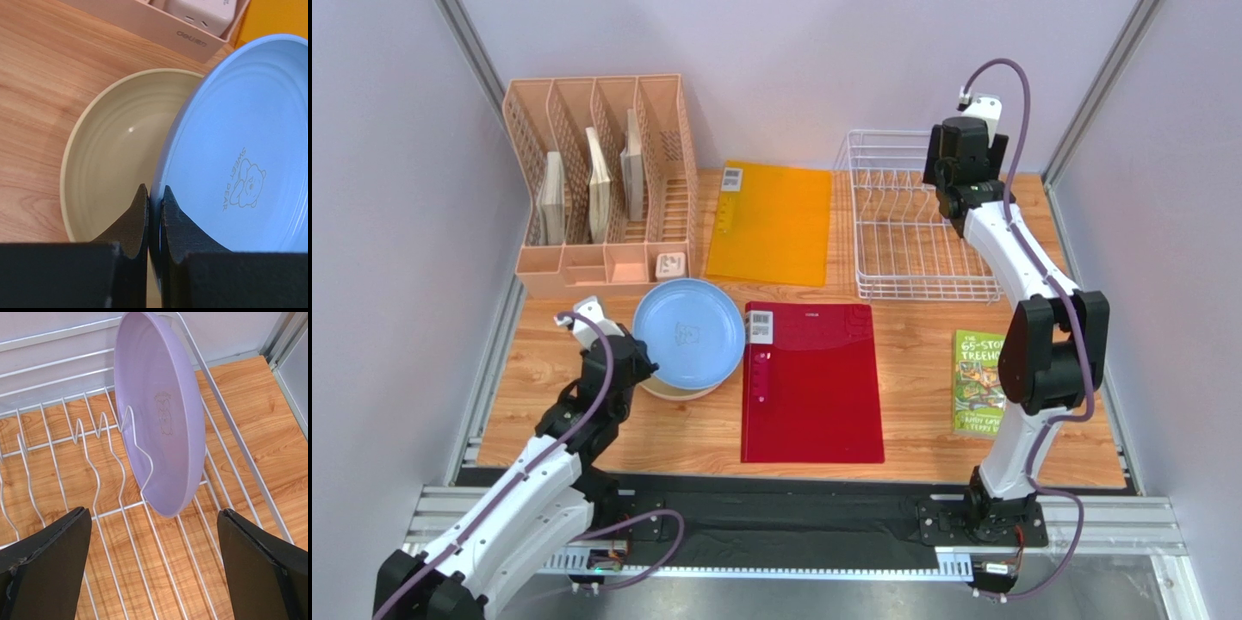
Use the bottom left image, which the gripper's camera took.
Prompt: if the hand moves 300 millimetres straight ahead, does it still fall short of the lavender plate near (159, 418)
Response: No

